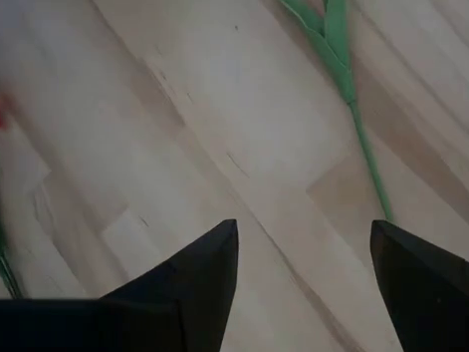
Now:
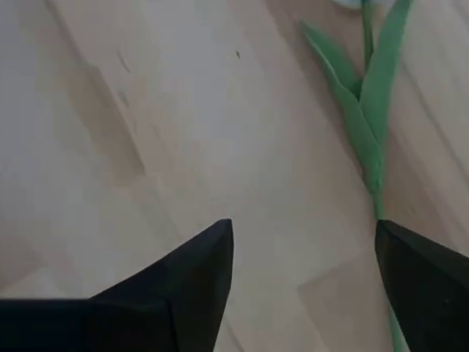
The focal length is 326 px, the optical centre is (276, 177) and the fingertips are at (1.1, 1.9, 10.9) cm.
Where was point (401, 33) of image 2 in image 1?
out of view
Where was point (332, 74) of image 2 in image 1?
[301, 22]
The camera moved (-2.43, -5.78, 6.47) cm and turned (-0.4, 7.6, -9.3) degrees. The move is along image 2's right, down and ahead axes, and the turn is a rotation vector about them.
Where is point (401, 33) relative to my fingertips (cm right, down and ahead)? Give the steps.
Same point in image 1: out of view, so can't triangulate
Depth ~ 17.7 cm
Right of the camera = (x - centre x) * depth / focal length = (401 - 276) * 17.7 / 326 = 6.8 cm
Down from the camera = (y - centre y) * depth / focal length = (33 - 177) * 17.7 / 326 = -7.8 cm
From the fingertips = (right, down, depth) - fingertips = (6.8, -7.8, 17.7) - (1.1, 1.9, 10.9) = (5.7, -9.7, 6.8) cm
Between the fingers? no
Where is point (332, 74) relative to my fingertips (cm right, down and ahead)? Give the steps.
Same point in image 1: (301, 22)
Lens distortion: small
With the camera's turn undone = (301, 22) rotated by (0.4, -7.6, 9.3) degrees = (283, 23)
Disparity in y = 23 - 74 = -51 px
Pixels from centre = 23 - 177 = -154 px
Depth = (focal length * move down - pixels from centre * move ahead) / disparity = (326 * (-5.78) - (-154) * 6.47) / (-51) = (-1884.28 - (-996.38)) / (-51) = -887.9 / (-51) = 17.4 cm
Right of the camera = (x - centre x) * depth / focal length = (332 - 276) * 17.4 / 326 = 3.0 cm
Down from the camera = (y - centre y) * depth / focal length = (74 - 177) * 17.4 / 326 = -5.5 cm
From the fingertips = (right, down, depth) - fingertips = (3.0, -5.5, 17.4) - (1.1, 1.9, 10.9) = (1.9, -7.4, 6.5) cm
Between the fingers? no
